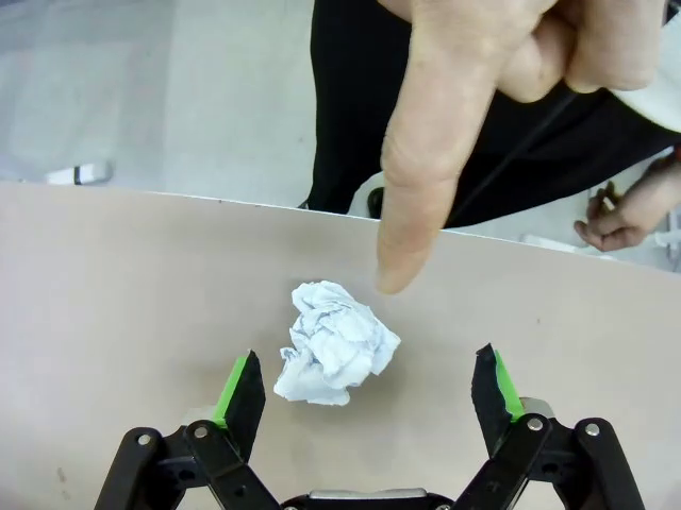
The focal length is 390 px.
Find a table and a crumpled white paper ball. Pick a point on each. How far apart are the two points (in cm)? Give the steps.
Table: at (128, 276), depth ≈ 17.6 cm
Crumpled white paper ball: at (336, 342), depth ≈ 15.7 cm
Gap in the image plane ≈ 11.0 cm
Depth gap = 17.6 - 15.7 = 1.9 cm
Distance = √(gap in the image plane² + depth gap²) = √(11.0² + 1.9²) = 11.2 cm
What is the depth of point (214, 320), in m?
0.181
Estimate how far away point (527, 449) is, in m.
0.082
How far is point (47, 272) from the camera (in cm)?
16.7
